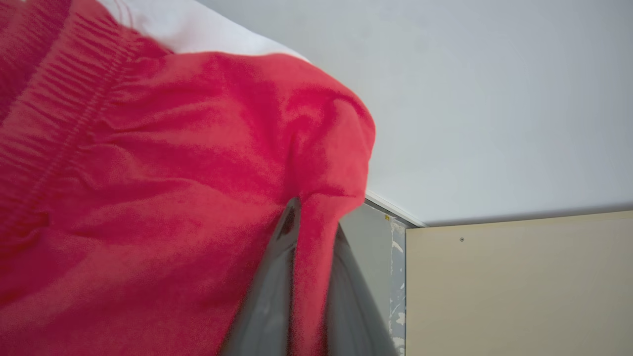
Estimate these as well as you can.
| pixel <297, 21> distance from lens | 29.7 centimeters. |
